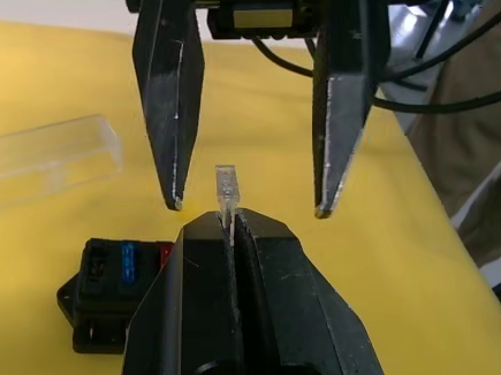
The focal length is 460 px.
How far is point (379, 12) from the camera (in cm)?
10.9
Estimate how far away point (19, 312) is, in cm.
21.4
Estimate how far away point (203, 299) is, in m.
0.064
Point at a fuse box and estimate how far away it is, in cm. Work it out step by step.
Pixel: (107, 289)
Endpoints: (75, 351), (129, 240)
Apparent size = sqrt((129 - 75)^2 + (351 - 240)^2) = 123 px
Actual size: about 5.4 cm
Distance from the camera = focal length * actual size / apparent size = 460 * 5.4 / 123 = 20.2 cm
